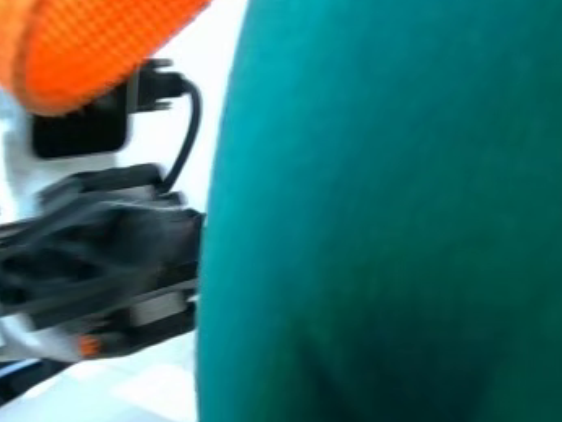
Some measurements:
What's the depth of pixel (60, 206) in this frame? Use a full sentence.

The estimated depth of pixel (60, 206) from the camera is 20.0 cm.

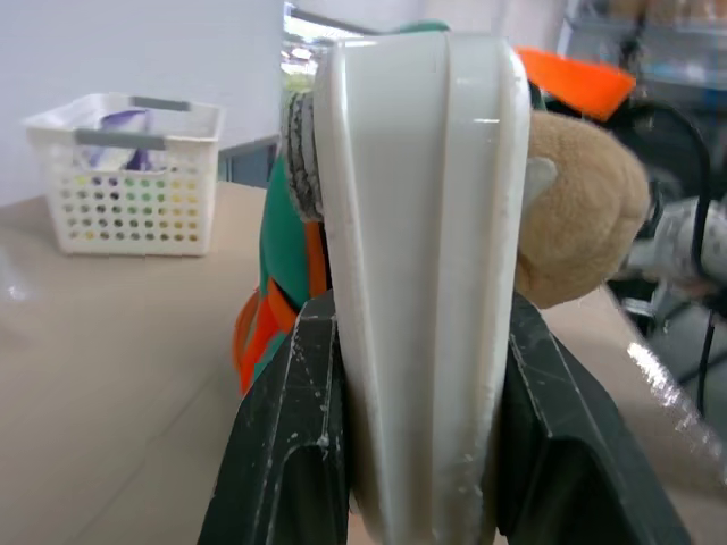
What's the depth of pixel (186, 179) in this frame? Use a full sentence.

The estimated depth of pixel (186, 179) from the camera is 46.2 cm.

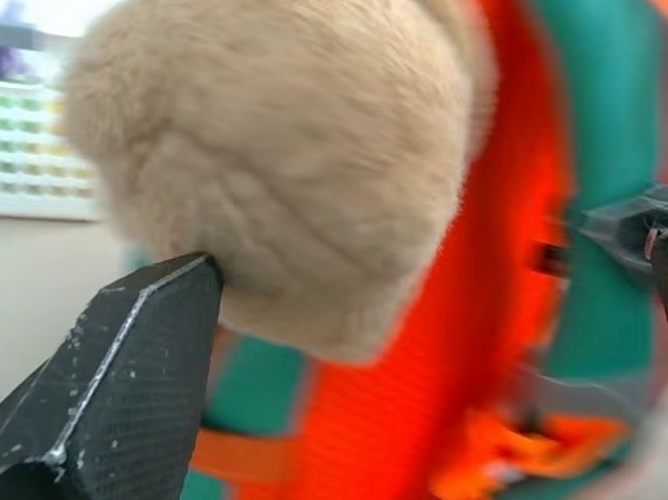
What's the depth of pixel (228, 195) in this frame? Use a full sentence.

The estimated depth of pixel (228, 195) from the camera is 9.3 cm.

